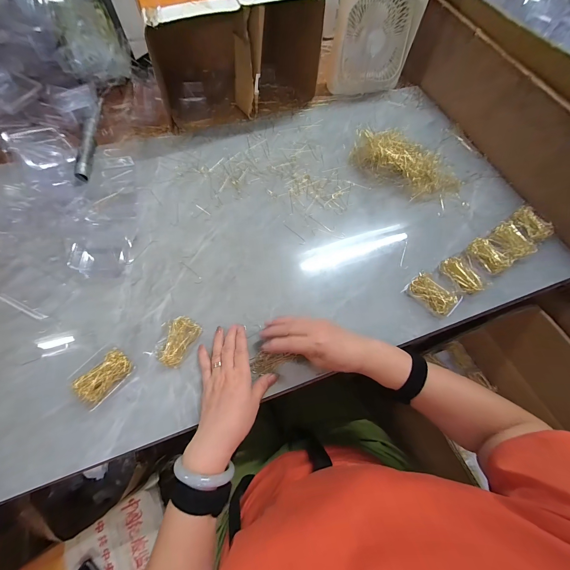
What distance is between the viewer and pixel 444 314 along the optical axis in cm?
42.1

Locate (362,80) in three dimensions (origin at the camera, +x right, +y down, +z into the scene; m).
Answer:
(0.200, -0.531, 0.665)

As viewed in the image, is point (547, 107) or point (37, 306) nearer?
point (37, 306)

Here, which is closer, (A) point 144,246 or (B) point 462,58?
(A) point 144,246

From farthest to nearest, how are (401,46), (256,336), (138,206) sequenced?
(401,46)
(138,206)
(256,336)

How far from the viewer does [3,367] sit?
0.376m

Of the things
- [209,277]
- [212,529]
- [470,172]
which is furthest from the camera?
[470,172]

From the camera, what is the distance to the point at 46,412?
13.89 inches

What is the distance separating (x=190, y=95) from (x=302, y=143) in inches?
11.78

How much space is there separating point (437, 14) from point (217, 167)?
650 mm

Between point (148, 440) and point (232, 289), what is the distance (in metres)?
0.240

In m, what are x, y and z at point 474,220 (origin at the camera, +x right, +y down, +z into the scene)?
(0.396, -0.135, 0.536)

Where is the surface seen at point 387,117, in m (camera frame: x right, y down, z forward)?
(0.264, -0.433, 0.661)

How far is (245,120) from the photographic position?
2.048 feet

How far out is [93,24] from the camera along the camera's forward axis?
1.926 feet

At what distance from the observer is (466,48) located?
1.933 feet

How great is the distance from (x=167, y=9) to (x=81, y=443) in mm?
674

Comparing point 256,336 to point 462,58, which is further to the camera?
point 462,58

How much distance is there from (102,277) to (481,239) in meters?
0.690

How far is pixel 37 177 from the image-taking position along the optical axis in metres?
0.468

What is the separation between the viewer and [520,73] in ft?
1.665

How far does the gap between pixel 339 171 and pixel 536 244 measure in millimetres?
409

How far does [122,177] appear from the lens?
52.2 cm
